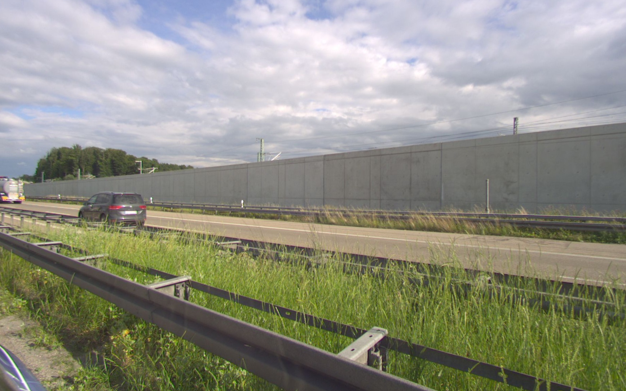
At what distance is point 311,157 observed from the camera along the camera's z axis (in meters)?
31.6

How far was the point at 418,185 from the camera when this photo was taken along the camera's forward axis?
2541 centimetres

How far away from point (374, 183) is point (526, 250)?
16.9 metres

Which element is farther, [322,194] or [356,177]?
[322,194]

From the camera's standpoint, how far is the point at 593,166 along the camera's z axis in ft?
63.6

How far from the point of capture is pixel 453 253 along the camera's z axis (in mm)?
10112

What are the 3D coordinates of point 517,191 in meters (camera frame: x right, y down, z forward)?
(12.01, -0.25, 21.59)

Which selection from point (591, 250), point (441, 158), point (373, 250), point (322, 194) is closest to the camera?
point (373, 250)

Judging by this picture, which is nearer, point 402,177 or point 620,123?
point 620,123

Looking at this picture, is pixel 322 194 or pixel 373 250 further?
pixel 322 194

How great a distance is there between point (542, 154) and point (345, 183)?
13399mm

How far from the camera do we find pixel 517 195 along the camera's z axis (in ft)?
70.8

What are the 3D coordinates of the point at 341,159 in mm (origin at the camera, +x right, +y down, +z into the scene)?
(2319, -2890, 29644)

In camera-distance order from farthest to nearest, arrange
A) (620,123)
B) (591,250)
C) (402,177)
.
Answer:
1. (402,177)
2. (620,123)
3. (591,250)

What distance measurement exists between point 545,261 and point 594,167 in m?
14.2

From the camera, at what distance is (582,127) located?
772 inches

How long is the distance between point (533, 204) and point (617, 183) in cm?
377

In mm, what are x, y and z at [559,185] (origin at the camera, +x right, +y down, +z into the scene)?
(13536, -532, 20322)

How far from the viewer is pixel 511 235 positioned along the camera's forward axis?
16.1 m

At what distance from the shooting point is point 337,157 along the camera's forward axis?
97.8 ft

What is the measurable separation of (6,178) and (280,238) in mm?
62061

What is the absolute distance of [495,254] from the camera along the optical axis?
10.1 meters

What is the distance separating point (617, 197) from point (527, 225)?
6.74 meters
